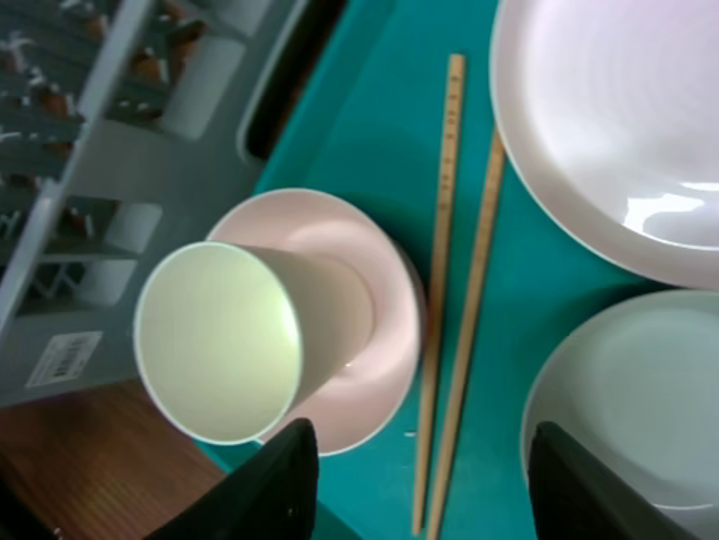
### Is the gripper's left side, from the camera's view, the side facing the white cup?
yes

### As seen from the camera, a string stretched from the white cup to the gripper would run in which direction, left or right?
right

